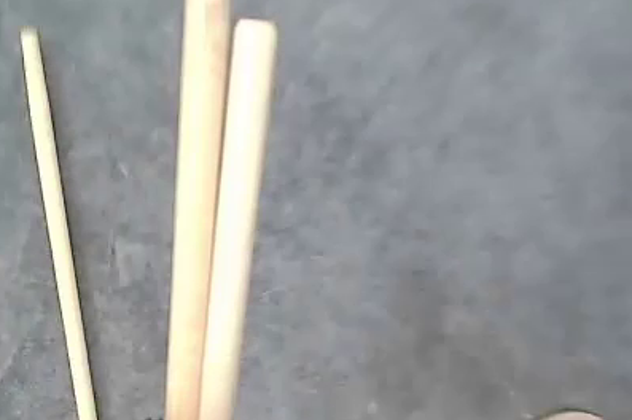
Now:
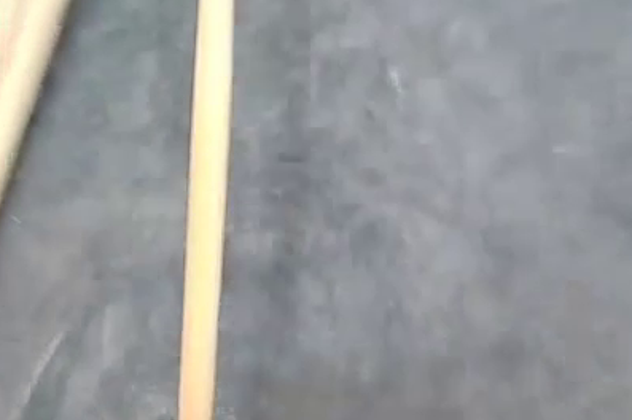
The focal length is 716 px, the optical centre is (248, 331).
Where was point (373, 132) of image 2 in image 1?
[123, 213]
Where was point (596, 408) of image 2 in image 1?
[307, 370]
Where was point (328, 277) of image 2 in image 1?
[114, 305]
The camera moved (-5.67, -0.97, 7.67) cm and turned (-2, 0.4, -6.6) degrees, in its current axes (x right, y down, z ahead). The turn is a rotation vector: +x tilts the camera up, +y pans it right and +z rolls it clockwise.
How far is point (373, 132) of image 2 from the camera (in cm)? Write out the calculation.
Match in image 1: (123, 213)
Lens distortion: small
Corrected for the turn = (123, 213) rotated by (2, -0.4, 6.6) degrees = (133, 173)
Disparity in x = 133 - 373 = -240 px
Pixels from centre = 133 - 248 = -115 px
Depth = (focal length * move right - pixels from centre * move ahead) / disparity = (716 * (-5.67) - (-115) * 7.67) / (-240) = (-4059.72 - (-882.05)) / (-240) = -3177.67 / (-240) = 13.2 cm
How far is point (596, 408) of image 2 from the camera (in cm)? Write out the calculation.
Match in image 1: (307, 370)
Lens distortion: small
Corrected for the turn = (307, 370) rotated by (2, -0.4, 6.6) degrees = (298, 351)
Disparity in x = 298 - 596 = -298 px
Pixels from centre = 298 - 248 = 50 px
Depth = (focal length * move right - pixels from centre * move ahead) / disparity = (716 * (-5.67) - 50 * 7.67) / (-298) = (-4059.72 - 383.5) / (-298) = -4443.22 / (-298) = 14.9 cm
